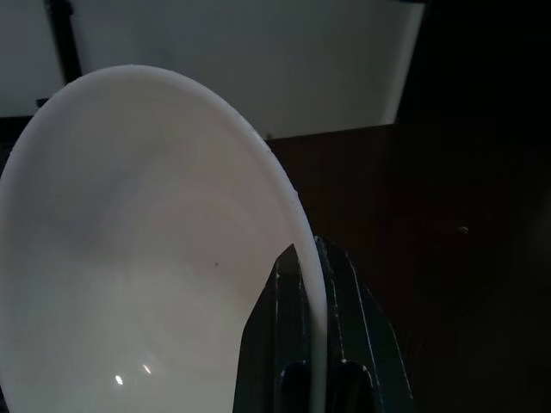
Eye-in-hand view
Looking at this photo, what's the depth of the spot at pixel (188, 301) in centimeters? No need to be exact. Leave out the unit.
14
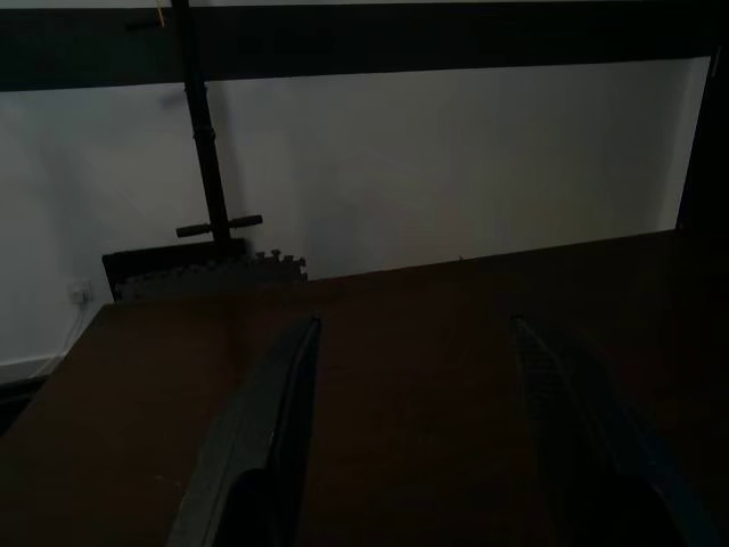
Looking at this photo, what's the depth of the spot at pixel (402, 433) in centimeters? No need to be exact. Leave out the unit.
34
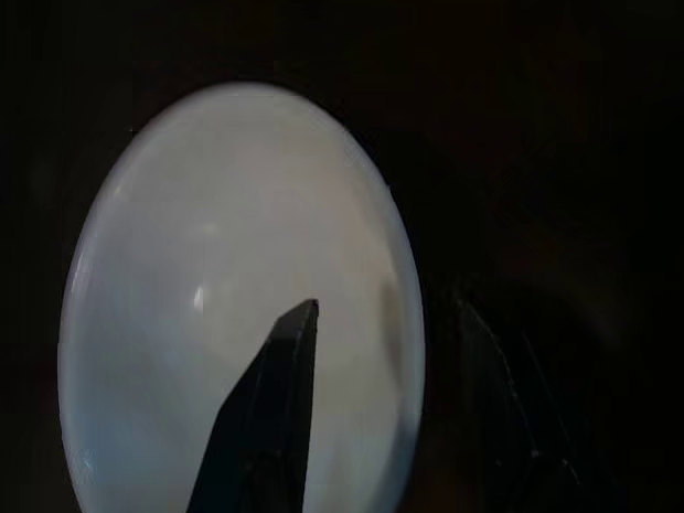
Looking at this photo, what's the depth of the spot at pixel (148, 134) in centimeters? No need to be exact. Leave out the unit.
15
